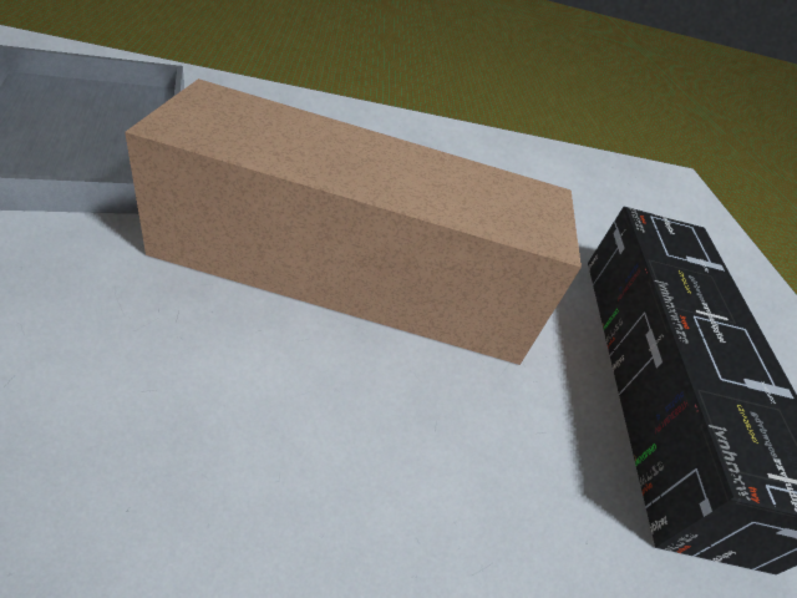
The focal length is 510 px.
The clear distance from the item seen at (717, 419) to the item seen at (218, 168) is 5.1 centimeters.
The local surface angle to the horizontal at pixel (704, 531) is 90 degrees.
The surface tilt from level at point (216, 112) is 0 degrees.
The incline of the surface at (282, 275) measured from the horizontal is 90 degrees.
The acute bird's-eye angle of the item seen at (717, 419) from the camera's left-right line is 83 degrees.
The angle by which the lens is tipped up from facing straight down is 47 degrees.
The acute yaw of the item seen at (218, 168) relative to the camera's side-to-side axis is 11 degrees.
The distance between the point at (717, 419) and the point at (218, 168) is 23.4 centimeters.
